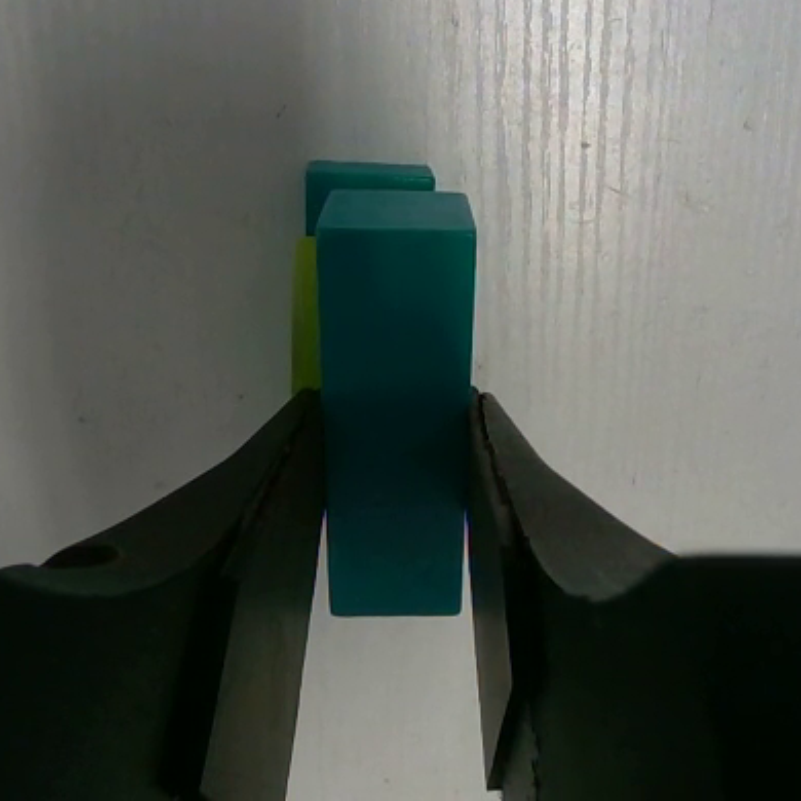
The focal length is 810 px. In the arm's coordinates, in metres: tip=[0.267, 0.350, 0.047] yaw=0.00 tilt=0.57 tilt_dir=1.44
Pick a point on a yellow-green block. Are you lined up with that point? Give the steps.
Yellow-green block: pixel (300, 319)
Spot straight below the gripper: (398, 409)
Error right in the picture ≈ -0.018 m
Error up in the picture ≈ 0.013 m
Picture right, in the arm's axes = (cos(yaw), sin(yaw)) = (cos(0.00), sin(0.00)) = (1.000, 0.000)
Picture up, in the arm's axes = (-sin(yaw), cos(yaw)) = (0.000, 1.000)
Move = error right × picture right + error up × picture up = -0.018 × (1.000, 0.000) + 0.013 × (0.000, 1.000) = (-0.018, 0.013) m
Target = tip + move = (0.267, 0.350) + (-0.018, 0.013) = (0.249, 0.363) m
Length of the move = √((-0.018)² + 0.013²) = 0.022 m
Lined up (within 0.02 m)? 0.022 ≥ 0.02, so no
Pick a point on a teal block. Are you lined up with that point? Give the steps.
Teal block: pixel (397, 251)
Spot straight below the gripper: (398, 409)
Error right in the picture ≈ 0.000 m
Error up in the picture ≈ 0.033 m
Picture right, in the arm's axes = (cos(yaw), sin(yaw)) = (cos(0.00), sin(0.00)) = (1.000, 0.000)
Picture up, in the arm's axes = (-sin(yaw), cos(yaw)) = (0.000, 1.000)
Move = error right × picture right + error up × picture up = 0.000 × (1.000, 0.000) + 0.033 × (0.000, 1.000) = (0.000, 0.033) m
Target = tip + move = (0.267, 0.350) + (0.000, 0.033) = (0.267, 0.383) m
Length of the move = √(0.000² + 0.033²) = 0.033 m
Lined up (within 0.02 m)? 0.033 ≥ 0.02, so no
